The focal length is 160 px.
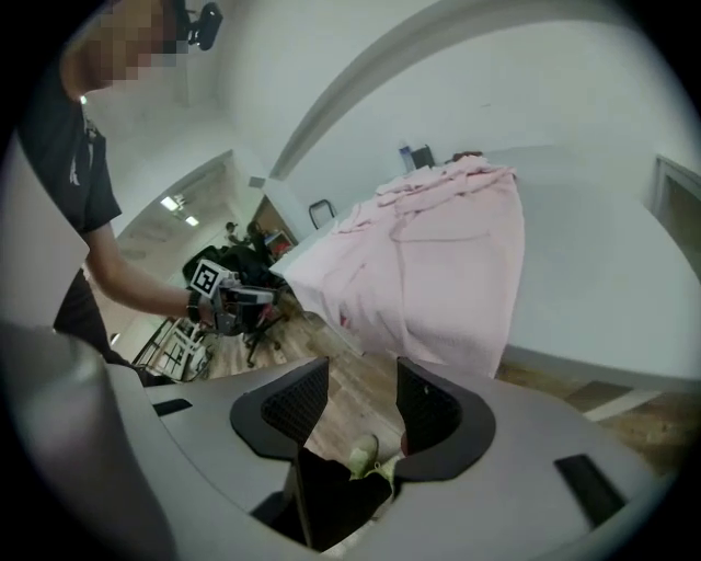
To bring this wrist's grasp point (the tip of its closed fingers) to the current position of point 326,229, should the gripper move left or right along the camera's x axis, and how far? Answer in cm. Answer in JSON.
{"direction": "left", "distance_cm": 12.1}

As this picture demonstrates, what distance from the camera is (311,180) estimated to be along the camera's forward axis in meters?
1.568

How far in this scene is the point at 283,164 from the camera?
5.298 ft

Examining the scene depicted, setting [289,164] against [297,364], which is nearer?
[297,364]

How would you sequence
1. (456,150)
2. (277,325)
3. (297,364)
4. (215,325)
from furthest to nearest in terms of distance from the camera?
1. (277,325)
2. (456,150)
3. (215,325)
4. (297,364)

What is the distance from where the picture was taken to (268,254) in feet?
7.108

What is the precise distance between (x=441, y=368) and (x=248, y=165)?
2.564m

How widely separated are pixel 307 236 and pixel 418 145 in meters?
1.893

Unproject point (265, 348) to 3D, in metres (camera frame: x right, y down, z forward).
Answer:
(-0.942, 0.732, 1.507)

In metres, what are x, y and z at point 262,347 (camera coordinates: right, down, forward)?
(-1.009, 0.745, 1.551)

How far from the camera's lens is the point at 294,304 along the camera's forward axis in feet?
6.418

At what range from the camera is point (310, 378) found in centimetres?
8.7

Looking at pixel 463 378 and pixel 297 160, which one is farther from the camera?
pixel 297 160

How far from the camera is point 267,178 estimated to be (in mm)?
1817

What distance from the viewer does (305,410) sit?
0.263 ft

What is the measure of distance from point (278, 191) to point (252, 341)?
190.7 centimetres

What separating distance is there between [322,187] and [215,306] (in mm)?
1604

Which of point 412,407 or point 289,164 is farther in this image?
point 289,164

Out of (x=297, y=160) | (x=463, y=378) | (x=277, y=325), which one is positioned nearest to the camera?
(x=463, y=378)

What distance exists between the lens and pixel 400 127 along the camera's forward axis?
74.6cm

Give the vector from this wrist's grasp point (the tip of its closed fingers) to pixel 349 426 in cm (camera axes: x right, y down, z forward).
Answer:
(-2.9, 71.9, 58.1)

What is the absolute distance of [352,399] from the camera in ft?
2.631

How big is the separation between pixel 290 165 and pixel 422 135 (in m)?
1.495

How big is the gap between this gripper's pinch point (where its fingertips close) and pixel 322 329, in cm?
135.6

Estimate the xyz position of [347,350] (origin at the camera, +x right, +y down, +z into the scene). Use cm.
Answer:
(-6.2, 49.7, 108.7)

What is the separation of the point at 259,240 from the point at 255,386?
7.894 ft

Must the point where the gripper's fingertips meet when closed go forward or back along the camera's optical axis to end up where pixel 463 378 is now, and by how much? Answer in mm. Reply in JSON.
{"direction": "back", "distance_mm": 41}
